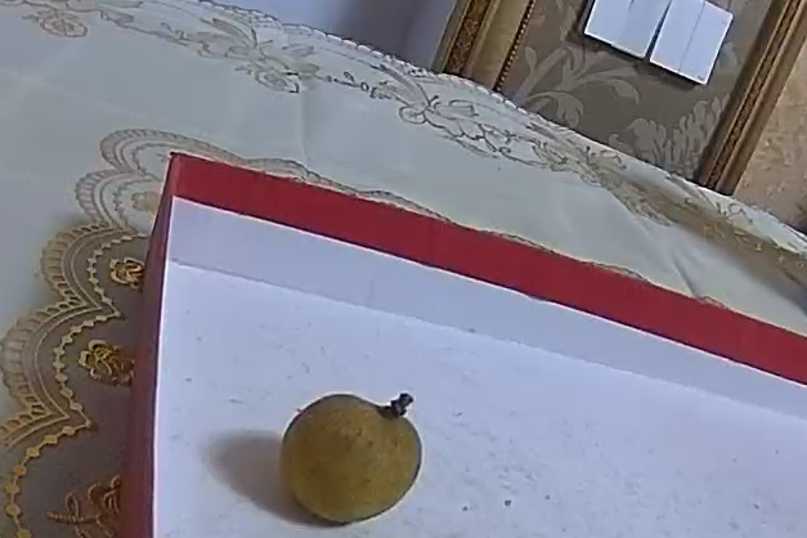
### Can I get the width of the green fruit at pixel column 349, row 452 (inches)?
Close to 1.2in.

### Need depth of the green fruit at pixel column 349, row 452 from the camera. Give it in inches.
It's about 7.8in away.

